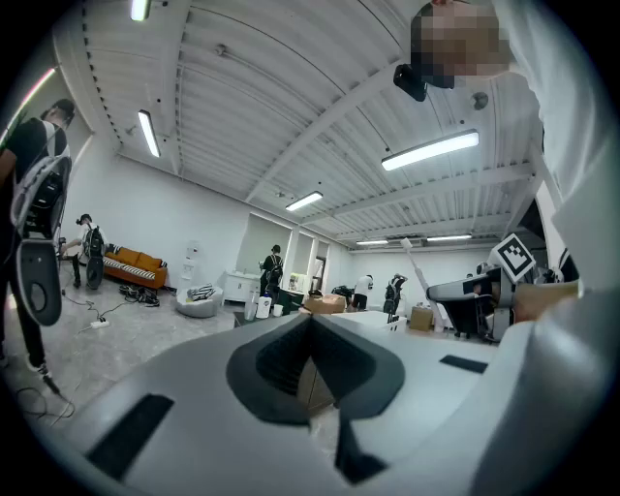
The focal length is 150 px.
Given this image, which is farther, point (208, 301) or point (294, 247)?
point (294, 247)

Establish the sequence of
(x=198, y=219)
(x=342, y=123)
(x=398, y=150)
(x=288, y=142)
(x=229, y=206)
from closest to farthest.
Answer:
1. (x=342, y=123)
2. (x=398, y=150)
3. (x=288, y=142)
4. (x=198, y=219)
5. (x=229, y=206)

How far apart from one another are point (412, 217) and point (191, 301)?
5.081 metres

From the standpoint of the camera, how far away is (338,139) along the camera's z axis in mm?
1689

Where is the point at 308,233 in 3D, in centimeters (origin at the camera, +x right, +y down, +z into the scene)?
(-2.4, -36.9, 511.6)

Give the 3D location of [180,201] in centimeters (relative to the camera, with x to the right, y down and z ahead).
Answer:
(-306.2, -101.3, 275.7)

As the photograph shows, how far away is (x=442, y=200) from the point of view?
223.8 centimetres

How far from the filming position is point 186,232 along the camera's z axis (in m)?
2.849

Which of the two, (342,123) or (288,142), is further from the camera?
(288,142)

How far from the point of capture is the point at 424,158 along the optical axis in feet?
4.228

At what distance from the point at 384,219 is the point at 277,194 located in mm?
2801

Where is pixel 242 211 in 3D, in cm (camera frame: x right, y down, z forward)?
(-184.7, -91.1, 381.2)

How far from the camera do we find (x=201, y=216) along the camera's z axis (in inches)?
122.05

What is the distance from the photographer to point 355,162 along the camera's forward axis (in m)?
2.048

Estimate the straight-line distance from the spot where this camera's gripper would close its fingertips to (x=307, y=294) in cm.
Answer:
469.1

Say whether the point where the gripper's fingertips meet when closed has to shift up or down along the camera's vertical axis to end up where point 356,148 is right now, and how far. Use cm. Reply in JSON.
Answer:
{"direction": "up", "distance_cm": 139.7}

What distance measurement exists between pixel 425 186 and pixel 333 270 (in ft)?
14.295

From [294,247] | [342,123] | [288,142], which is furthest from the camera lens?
[294,247]

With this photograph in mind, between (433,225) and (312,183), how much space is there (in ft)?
10.572

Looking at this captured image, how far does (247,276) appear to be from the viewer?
11.032 ft

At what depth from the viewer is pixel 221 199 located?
3424 mm

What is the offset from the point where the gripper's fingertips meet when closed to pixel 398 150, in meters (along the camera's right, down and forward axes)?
(1.209, -1.333, 1.501)

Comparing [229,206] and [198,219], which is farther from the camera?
[229,206]

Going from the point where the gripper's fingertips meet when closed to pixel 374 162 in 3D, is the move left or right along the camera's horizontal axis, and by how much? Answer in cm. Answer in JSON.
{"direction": "right", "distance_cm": 98.2}

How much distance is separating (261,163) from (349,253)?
4.654 metres

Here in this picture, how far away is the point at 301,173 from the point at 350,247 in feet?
13.195

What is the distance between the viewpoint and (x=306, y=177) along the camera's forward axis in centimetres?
266.2
